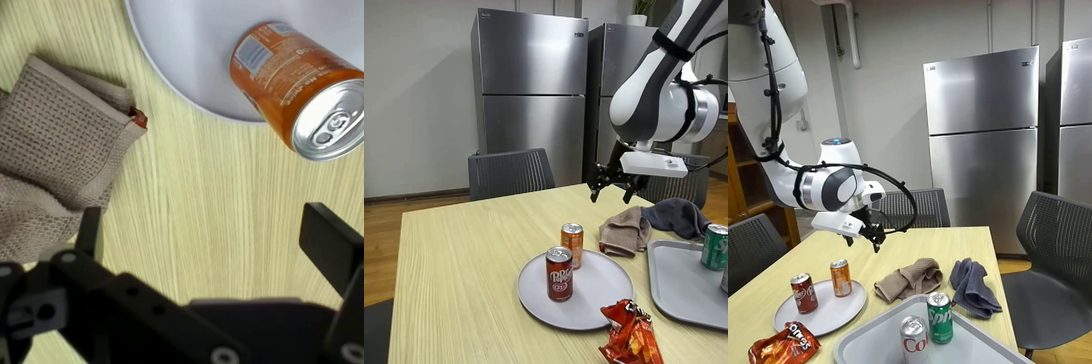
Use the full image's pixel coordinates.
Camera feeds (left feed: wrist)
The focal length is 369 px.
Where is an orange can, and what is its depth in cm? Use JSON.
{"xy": [276, 76], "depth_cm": 22.8}
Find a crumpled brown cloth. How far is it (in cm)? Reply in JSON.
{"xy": [49, 137], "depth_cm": 26.5}
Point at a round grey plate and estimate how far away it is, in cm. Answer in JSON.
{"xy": [190, 55], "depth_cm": 27.9}
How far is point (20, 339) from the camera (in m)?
0.10
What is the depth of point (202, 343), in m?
0.07
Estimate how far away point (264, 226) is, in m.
0.42
